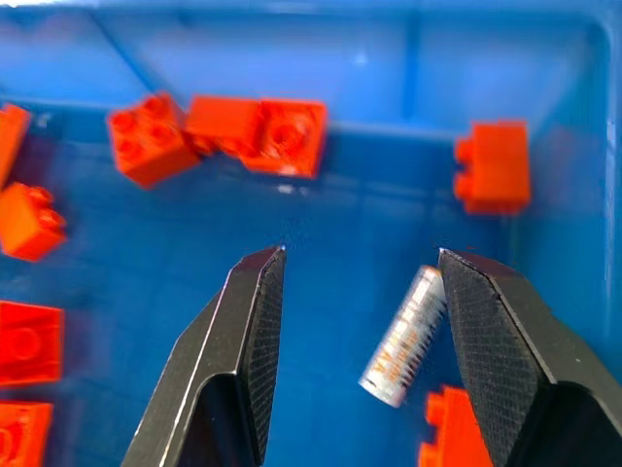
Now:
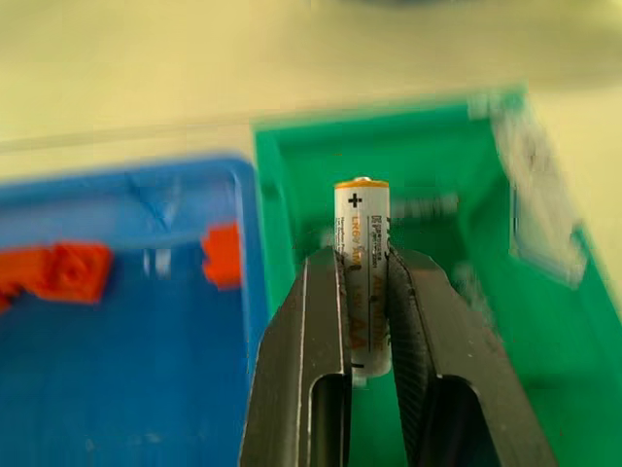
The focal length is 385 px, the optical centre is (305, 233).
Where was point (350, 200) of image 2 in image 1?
moved
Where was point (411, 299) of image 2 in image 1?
on the gripper
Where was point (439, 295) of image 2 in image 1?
on the gripper
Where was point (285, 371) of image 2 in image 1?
on the gripper
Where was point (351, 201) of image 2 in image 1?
moved
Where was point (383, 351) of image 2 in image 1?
on the gripper
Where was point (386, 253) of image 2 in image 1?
on the gripper
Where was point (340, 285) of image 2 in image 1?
on the gripper
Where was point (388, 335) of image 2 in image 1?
on the gripper
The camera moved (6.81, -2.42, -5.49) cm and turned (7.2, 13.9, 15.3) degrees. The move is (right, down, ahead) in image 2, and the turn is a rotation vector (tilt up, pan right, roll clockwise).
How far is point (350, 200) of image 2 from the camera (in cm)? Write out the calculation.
Match in image 1: it moved, so can't triangulate
Depth ≈ 9.0 cm
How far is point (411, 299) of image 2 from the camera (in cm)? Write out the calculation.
Match in image 1: it moves with the camera, so can't triangulate
Depth ≈ 6.9 cm
